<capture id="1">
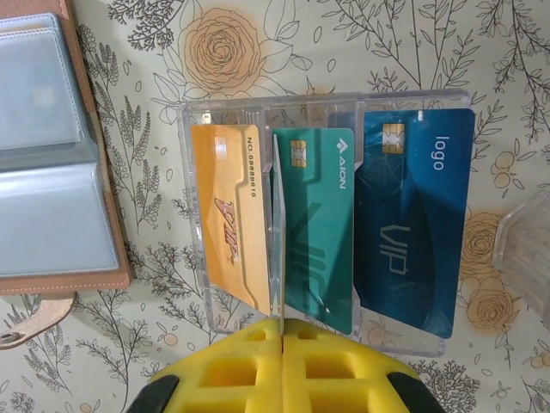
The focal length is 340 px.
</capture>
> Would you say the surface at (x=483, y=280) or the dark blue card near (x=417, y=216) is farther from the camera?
surface at (x=483, y=280)
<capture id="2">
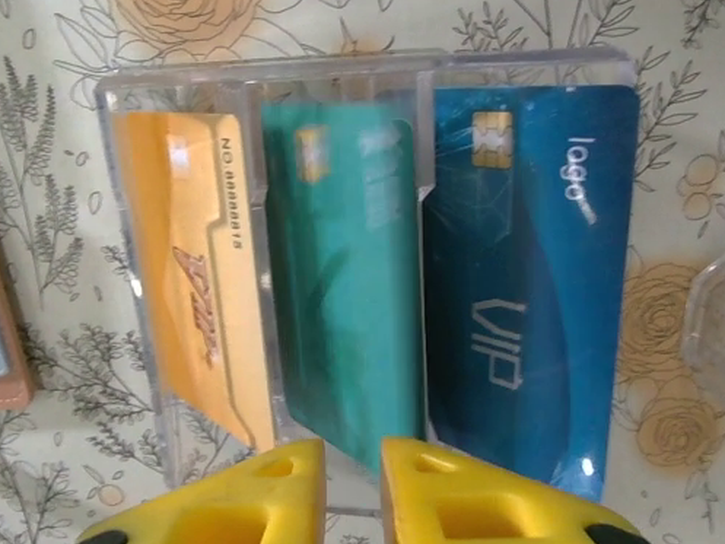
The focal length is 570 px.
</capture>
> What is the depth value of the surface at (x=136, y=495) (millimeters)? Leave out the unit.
203
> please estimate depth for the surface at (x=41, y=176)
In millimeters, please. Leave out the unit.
164
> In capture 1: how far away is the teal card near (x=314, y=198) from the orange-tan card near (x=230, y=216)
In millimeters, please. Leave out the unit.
43
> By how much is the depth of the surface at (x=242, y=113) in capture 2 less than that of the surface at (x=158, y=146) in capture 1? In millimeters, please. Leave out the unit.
68
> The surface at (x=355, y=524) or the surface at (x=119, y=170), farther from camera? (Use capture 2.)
surface at (x=355, y=524)
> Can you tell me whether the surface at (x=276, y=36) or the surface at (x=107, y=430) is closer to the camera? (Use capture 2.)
surface at (x=276, y=36)
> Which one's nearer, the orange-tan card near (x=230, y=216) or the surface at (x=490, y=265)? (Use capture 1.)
orange-tan card near (x=230, y=216)
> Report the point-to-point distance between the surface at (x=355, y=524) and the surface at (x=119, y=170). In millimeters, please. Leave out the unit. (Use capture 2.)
145
